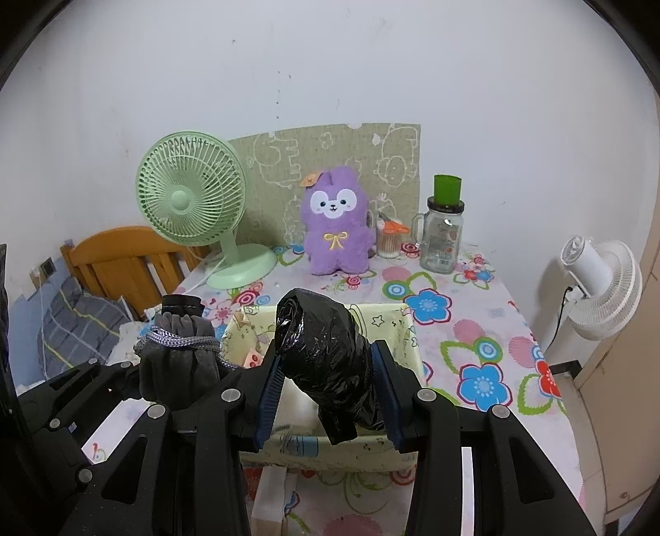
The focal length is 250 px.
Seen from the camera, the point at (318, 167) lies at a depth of 52.0 centimetres.
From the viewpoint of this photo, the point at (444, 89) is 37.7 centimetres away.
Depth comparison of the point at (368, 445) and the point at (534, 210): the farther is the point at (534, 210).
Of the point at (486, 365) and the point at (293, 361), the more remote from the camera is the point at (486, 365).
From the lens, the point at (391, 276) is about 48.0 centimetres away.
